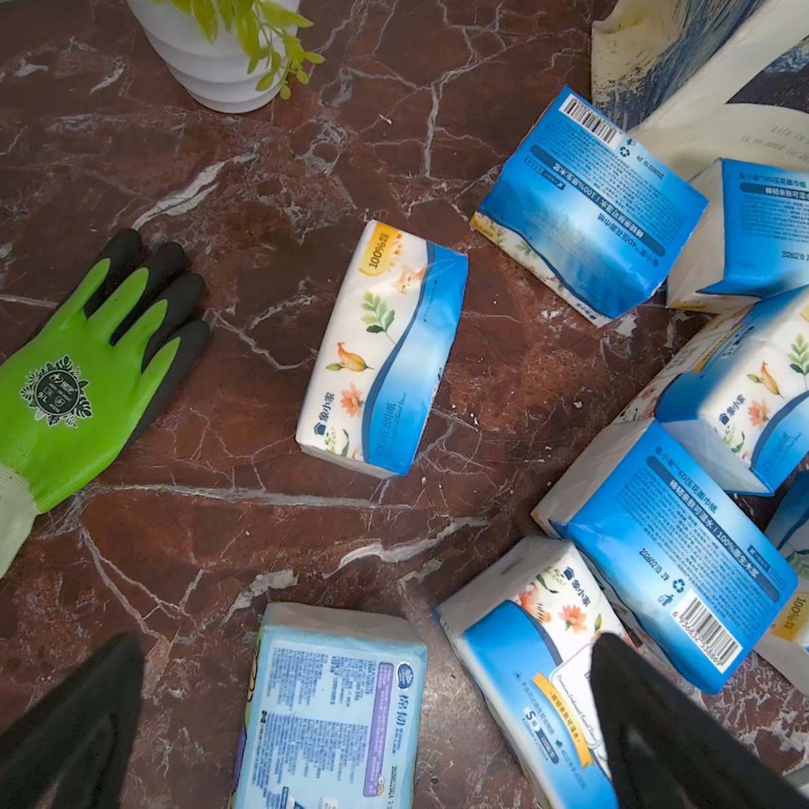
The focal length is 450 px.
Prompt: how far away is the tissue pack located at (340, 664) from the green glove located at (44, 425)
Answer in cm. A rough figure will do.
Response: Just about 24 centimetres.

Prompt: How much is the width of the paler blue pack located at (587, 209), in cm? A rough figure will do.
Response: It measures about 13 centimetres.

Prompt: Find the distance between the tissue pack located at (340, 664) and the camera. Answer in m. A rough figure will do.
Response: Looks like 0.26 metres.

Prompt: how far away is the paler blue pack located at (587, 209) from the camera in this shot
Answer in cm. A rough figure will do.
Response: The camera is 31 centimetres from the paler blue pack located at (587, 209).

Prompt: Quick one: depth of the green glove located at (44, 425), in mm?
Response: Estimated at 300 millimetres.

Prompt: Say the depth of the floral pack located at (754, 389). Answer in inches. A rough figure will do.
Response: The camera is 11 inches from the floral pack located at (754, 389).

